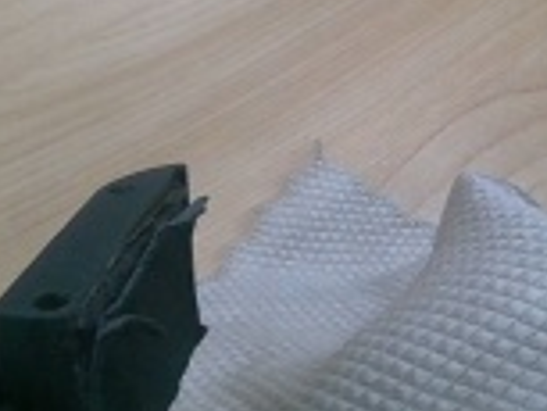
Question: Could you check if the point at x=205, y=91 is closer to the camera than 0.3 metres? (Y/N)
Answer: Y

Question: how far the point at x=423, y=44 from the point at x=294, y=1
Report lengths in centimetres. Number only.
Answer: 4.7

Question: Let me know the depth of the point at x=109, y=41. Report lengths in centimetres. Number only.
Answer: 25.3

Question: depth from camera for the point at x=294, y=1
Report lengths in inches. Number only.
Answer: 10.5

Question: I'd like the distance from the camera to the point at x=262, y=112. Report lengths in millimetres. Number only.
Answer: 241

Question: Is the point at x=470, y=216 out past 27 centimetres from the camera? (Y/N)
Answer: N

